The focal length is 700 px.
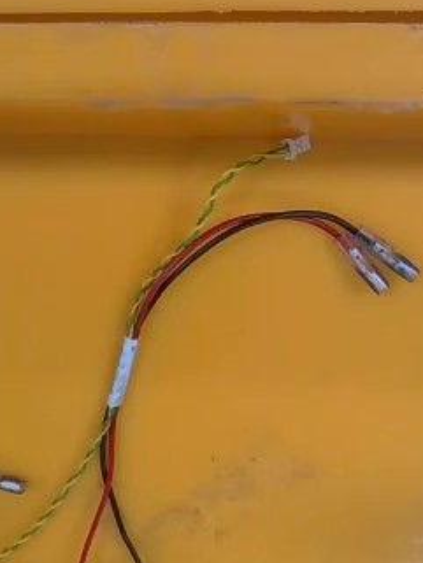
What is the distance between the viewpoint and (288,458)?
23.2 cm

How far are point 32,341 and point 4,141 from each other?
0.06 meters

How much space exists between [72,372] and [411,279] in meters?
0.11

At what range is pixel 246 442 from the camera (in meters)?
0.23

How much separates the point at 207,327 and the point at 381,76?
0.322 feet

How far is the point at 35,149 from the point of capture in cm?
21.0

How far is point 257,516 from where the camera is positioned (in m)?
0.23

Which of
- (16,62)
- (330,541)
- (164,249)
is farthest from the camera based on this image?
(330,541)

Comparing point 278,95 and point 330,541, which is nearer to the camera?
point 278,95

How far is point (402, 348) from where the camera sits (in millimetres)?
229

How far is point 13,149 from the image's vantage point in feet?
0.69

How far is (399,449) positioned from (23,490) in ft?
0.42

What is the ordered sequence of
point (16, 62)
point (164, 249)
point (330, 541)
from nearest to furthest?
point (16, 62) → point (164, 249) → point (330, 541)

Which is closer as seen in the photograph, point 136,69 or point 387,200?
point 136,69

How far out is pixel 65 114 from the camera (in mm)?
156

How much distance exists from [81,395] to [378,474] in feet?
0.34

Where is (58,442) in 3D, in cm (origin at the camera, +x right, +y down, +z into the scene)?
(-5.1, 5.4, 22.5)

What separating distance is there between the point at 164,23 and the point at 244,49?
1.7cm

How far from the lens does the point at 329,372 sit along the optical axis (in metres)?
0.23

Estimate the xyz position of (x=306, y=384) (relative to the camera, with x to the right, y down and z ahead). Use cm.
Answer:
(3.1, 3.4, 22.8)

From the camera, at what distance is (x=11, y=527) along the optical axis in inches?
9.01

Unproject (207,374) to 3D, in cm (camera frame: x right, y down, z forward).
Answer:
(-0.1, 3.1, 22.5)

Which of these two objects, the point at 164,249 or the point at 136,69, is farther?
the point at 164,249
